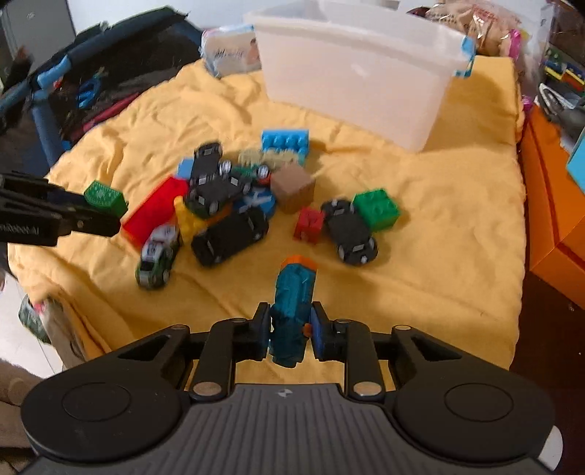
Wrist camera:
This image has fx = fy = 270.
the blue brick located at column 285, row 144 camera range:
268 millimetres
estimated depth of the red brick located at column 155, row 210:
232 millimetres
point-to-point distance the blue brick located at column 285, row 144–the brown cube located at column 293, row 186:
69 millimetres
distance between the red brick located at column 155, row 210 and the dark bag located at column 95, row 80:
1002 millimetres
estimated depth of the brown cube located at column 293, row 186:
227 millimetres
